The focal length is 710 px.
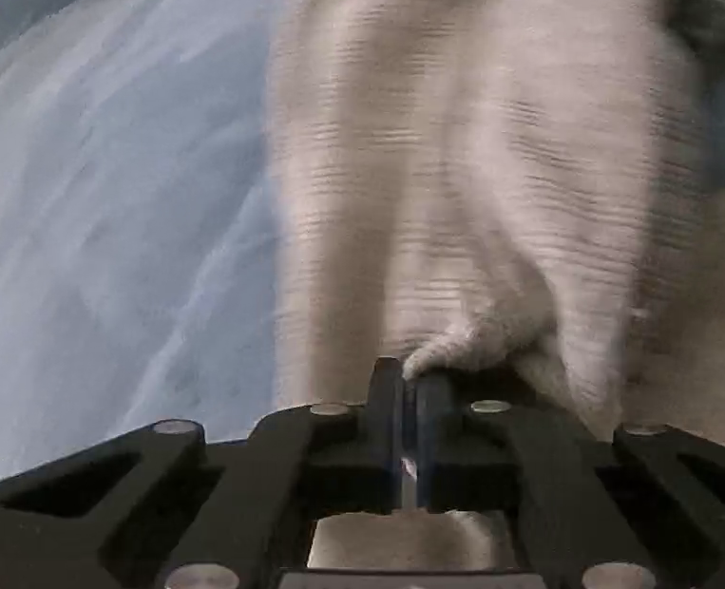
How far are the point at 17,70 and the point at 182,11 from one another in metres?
0.572

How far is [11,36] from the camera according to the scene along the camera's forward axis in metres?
1.252

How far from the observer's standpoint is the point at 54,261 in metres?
0.469

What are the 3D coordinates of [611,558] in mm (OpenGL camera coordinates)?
(25, -28, -68)

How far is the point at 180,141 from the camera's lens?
1.350 feet

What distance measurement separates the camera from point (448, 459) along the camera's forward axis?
0.102m

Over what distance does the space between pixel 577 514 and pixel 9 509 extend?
7.0 centimetres

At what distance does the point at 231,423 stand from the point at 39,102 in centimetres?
49.9

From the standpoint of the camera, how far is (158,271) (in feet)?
1.228

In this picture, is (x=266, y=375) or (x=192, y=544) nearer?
(x=192, y=544)

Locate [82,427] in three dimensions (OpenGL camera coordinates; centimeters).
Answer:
(-15.3, -7.4, -36.4)

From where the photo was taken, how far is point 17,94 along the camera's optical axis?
0.765m

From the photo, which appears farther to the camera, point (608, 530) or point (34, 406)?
point (34, 406)

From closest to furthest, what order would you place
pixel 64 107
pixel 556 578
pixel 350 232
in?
pixel 556 578 → pixel 350 232 → pixel 64 107

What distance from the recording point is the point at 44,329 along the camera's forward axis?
43.8 centimetres

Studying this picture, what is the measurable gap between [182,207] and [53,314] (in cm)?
13.4

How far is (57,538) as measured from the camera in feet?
0.234

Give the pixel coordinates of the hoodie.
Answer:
[492, 45]
